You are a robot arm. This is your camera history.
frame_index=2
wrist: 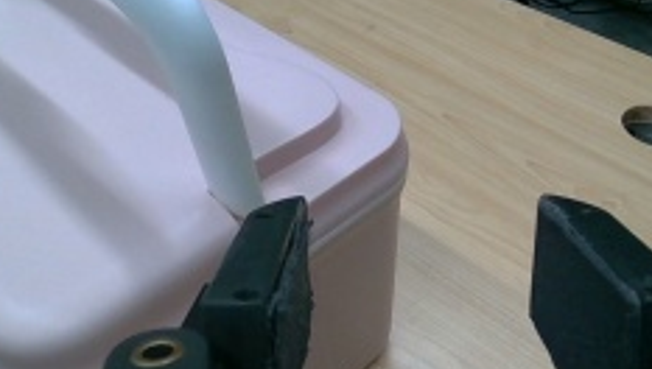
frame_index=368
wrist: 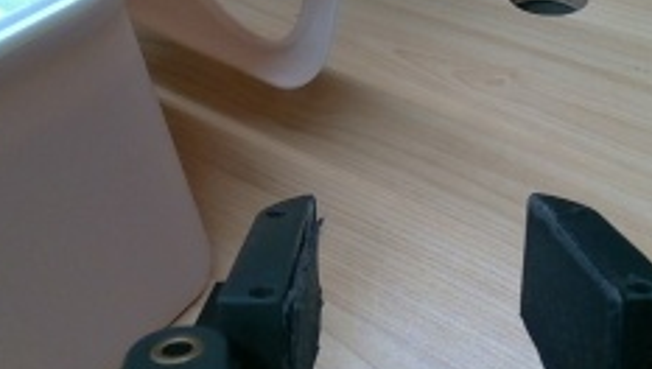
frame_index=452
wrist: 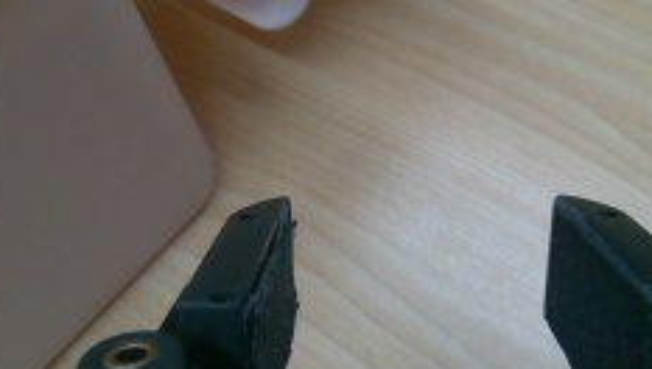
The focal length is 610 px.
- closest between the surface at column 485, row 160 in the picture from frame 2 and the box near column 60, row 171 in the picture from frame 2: the box near column 60, row 171 in the picture from frame 2
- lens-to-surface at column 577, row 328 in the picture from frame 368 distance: 0.078 meters
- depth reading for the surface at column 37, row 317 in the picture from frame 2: 0.158 meters
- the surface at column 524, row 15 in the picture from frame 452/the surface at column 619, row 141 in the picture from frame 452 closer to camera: the surface at column 619, row 141 in the picture from frame 452
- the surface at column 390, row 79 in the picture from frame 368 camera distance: 0.330 meters
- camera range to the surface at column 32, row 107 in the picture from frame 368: 0.152 meters
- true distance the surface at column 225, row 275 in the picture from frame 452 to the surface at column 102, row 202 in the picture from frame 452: 0.133 meters
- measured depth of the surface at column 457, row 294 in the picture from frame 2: 0.339 meters
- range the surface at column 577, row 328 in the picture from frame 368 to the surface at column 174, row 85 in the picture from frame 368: 0.303 meters
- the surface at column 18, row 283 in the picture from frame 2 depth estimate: 0.164 meters
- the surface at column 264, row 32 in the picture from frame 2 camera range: 0.263 meters
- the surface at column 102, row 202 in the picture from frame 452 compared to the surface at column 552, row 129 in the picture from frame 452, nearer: the surface at column 102, row 202 in the picture from frame 452
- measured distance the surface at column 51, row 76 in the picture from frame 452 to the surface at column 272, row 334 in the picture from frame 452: 0.114 meters
